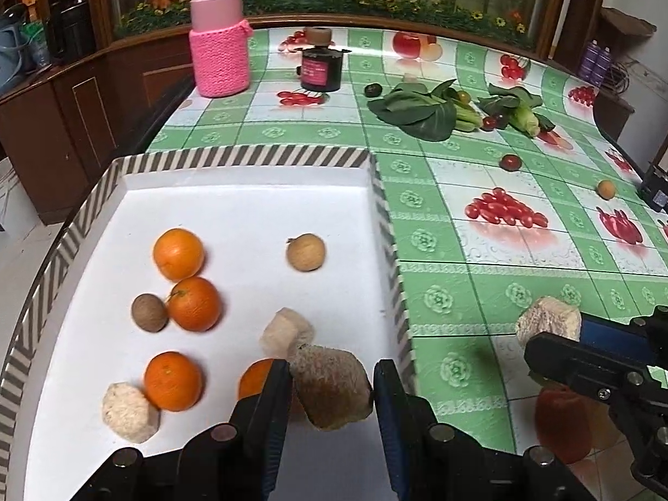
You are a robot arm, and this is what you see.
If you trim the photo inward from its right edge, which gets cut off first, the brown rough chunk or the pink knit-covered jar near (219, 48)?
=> the brown rough chunk
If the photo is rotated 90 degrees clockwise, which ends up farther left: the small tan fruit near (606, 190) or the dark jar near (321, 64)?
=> the small tan fruit
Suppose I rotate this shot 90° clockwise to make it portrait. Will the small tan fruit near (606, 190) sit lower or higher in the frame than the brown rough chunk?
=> lower
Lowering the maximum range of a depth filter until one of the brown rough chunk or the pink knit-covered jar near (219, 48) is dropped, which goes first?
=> the pink knit-covered jar
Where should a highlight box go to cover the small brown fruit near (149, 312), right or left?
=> left
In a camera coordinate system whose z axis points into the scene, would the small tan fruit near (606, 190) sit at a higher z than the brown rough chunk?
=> yes
